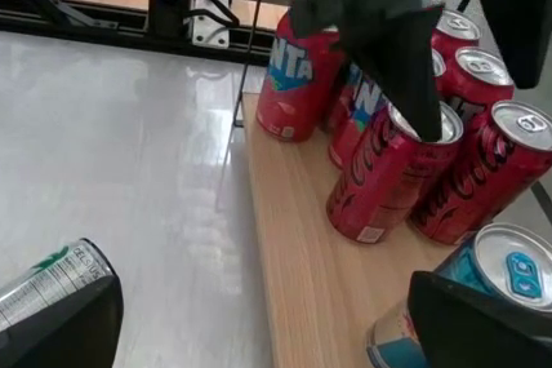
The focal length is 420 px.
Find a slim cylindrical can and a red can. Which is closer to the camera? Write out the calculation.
Slim cylindrical can: at (305, 62), depth ≈ 36.3 cm
Red can: at (513, 140), depth ≈ 29.4 cm
Depths: 29.4 < 36.3
Answer: red can
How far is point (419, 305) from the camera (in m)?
0.104
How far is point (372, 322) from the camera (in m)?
0.328
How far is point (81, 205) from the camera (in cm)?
41.0
